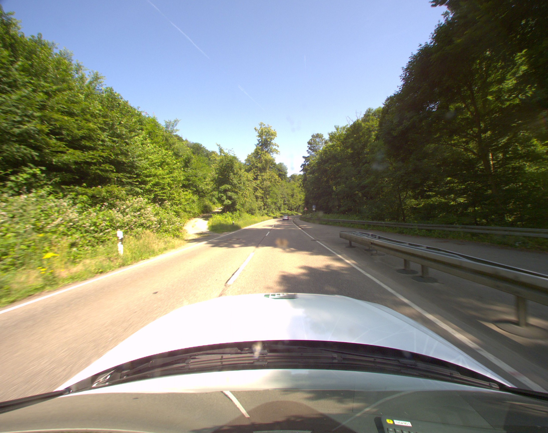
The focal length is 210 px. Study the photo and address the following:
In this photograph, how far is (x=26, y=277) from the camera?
14.6ft

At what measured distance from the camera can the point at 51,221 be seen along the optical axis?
7203 millimetres

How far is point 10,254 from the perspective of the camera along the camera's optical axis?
17.3 feet

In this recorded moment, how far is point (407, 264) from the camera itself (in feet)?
17.5

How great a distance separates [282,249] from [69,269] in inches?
275

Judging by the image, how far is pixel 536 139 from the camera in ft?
28.2

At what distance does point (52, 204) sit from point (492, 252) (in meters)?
15.9

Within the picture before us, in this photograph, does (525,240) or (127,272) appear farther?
(525,240)

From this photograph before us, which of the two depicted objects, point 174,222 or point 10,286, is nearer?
point 10,286

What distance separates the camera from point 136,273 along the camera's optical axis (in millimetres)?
5673

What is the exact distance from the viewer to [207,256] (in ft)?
26.6

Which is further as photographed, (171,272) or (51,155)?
(51,155)

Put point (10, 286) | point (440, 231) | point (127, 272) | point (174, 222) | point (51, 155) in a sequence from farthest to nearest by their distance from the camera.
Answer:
point (174, 222), point (440, 231), point (51, 155), point (127, 272), point (10, 286)

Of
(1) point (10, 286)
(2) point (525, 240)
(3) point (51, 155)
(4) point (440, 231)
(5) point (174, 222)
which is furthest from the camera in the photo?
(5) point (174, 222)

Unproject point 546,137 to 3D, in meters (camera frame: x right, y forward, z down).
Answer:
(11.16, 8.52, -3.19)

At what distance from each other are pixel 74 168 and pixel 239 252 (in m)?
9.76

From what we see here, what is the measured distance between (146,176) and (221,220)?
1079 cm

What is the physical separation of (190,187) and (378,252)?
33.7 meters

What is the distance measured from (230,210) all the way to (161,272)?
24.7 metres

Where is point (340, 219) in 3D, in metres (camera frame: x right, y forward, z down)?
(7.30, 23.73, 0.55)

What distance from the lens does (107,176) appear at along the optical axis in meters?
10.8

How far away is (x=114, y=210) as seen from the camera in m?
11.1

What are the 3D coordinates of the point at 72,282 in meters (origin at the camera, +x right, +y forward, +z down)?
(-5.04, 5.04, 1.62)
